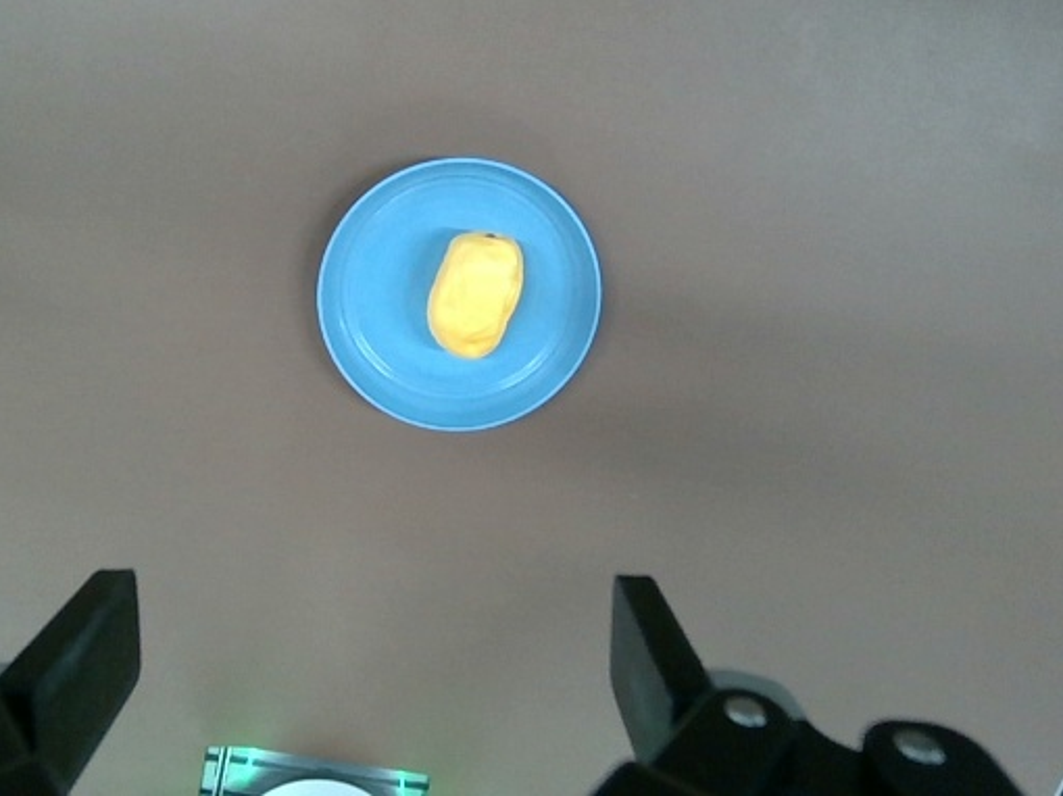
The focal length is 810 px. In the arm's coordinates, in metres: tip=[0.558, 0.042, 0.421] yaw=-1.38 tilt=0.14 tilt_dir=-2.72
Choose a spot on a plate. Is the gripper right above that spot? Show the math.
Plate: pixel (386, 249)
Where the gripper would land: (396, 238)
Offset right in the image ≈ -0.007 m
Offset up in the image ≈ -0.008 m
Image right, in the arm's axes = (cos(yaw), sin(yaw)) = (cos(-1.38), sin(-1.38)) = (0.190, -0.982)
Image up, in the arm's axes = (-sin(yaw), cos(yaw)) = (0.982, 0.190)
Move = offset right · image right + offset up · image up = -0.007 · (0.190, -0.982) + (-0.008) · (0.982, 0.190) = (-0.009, 0.005) m
Target = tip + move = (0.558, 0.042) + (-0.009, 0.005) = (0.549, 0.047) m
Distance to move = √((-0.009)² + 0.005²) = 0.010 m
Lined up (within 0.02 m)? 0.010 < 0.02, so yes
